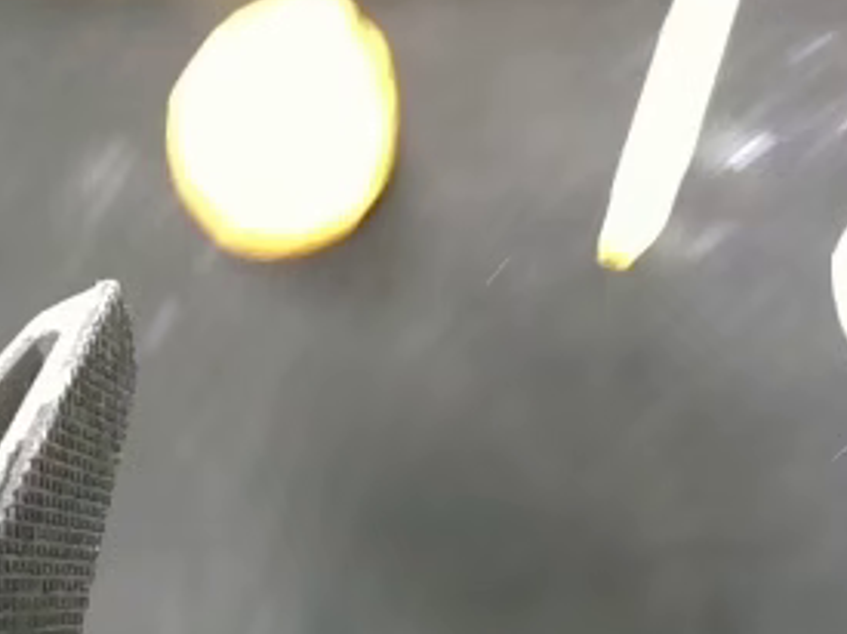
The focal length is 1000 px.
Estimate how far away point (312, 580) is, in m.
0.287
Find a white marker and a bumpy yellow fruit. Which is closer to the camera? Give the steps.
White marker: pixel (694, 35), depth ≈ 40.5 cm
Bumpy yellow fruit: pixel (284, 96), depth ≈ 30.7 cm
Depths: 30.7 < 40.5
Closer: bumpy yellow fruit
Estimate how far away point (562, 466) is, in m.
0.311
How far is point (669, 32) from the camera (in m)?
0.405
